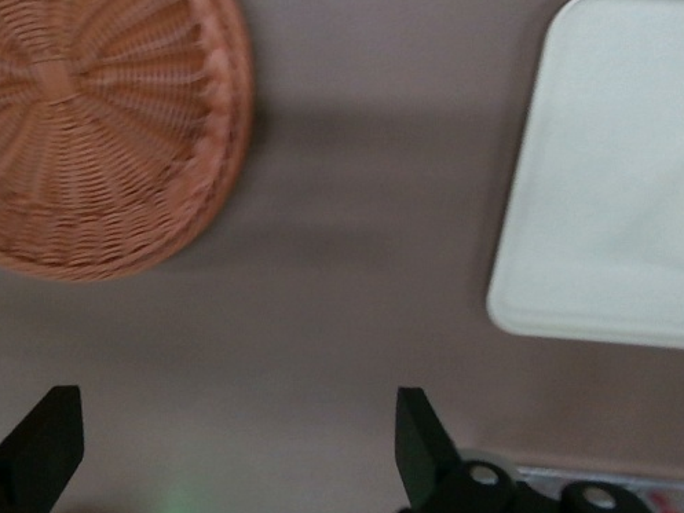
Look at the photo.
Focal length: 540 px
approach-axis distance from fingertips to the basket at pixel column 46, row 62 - 24.7 cm
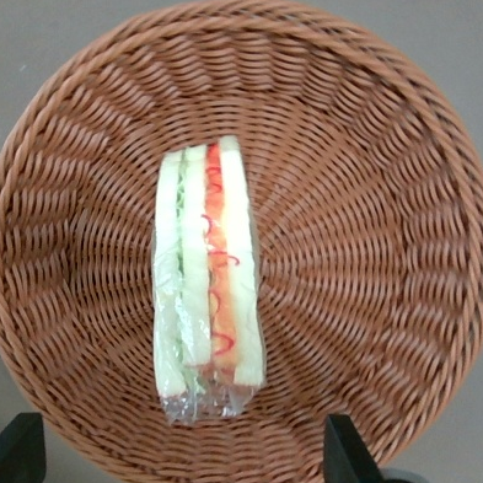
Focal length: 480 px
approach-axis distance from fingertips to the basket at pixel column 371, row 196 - 15.1 cm
